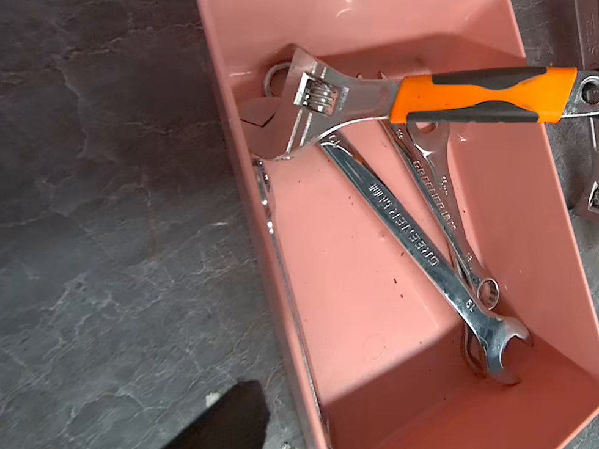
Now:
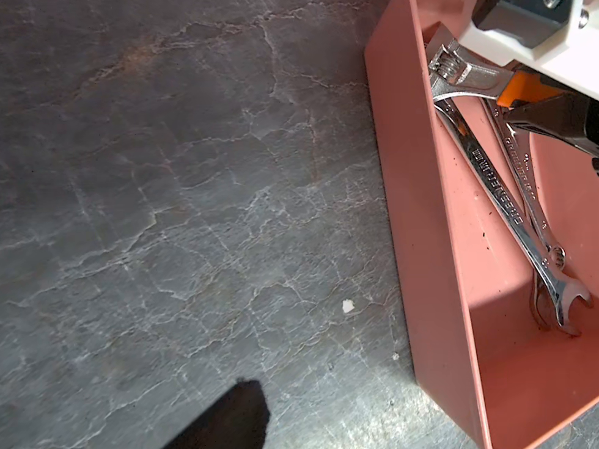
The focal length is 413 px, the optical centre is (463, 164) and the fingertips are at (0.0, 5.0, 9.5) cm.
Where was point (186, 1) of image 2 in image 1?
out of view
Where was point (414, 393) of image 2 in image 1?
out of view
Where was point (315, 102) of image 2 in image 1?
[148, 155]
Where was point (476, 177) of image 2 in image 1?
[377, 216]
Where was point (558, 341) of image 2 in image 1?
[495, 391]
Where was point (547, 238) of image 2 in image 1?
[476, 272]
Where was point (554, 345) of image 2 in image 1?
[491, 396]
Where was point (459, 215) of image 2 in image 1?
[357, 265]
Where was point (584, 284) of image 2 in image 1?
[522, 321]
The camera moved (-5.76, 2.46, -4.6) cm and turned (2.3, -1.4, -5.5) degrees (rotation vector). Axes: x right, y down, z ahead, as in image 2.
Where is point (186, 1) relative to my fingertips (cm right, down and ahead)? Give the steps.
In image 1: out of view, so can't triangulate
Depth by eye ~ 21.8 cm
Right of the camera ~ -14.7 cm
Down from the camera ~ -8.1 cm
Offset = (right, down, depth) - fingertips = (-14.7, -8.1, 21.8) - (0.0, 5.0, 9.5) = (-14.7, -13.1, 12.3) cm
Between the fingers? no
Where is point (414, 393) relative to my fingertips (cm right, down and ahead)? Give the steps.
In image 1: out of view, so can't triangulate
Depth by eye ~ 25.9 cm
Right of the camera ~ -3.1 cm
Down from the camera ~ 13.5 cm
Offset = (right, down, depth) - fingertips = (-3.1, 13.5, 25.9) - (0.0, 5.0, 9.5) = (-3.1, 8.5, 16.4) cm
Between the fingers? no
